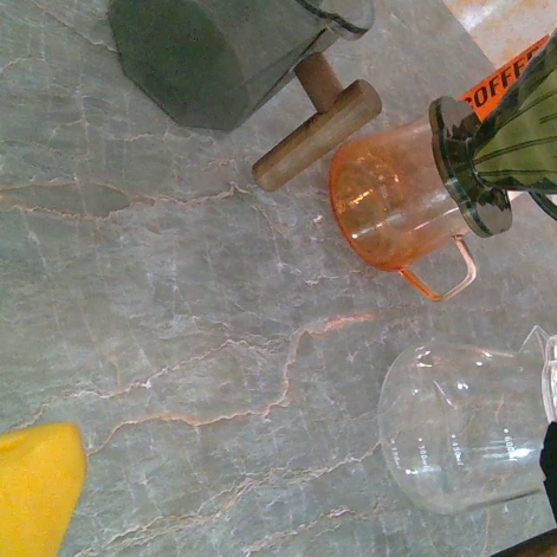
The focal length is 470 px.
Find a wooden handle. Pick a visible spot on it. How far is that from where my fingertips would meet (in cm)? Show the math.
Where the fingertips would meet: at (310, 446), depth ≈ 9.4 cm
Wooden handle: at (356, 107), depth ≈ 21.7 cm
Forward = object depth - fingertip depth = 21.7 - 9.4 = 12.3 cm
Right of the fingertips ≈ 2.3 cm
Down from the fingertips ≈ -11.3 cm
Total distance = sqrt(forward^2 + right^2 + down^2) = sqrt(12.3^2 + 2.3^2 + (-11.3)^2) = 16.9 cm
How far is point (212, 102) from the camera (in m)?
0.25
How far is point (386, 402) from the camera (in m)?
0.31
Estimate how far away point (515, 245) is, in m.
0.60
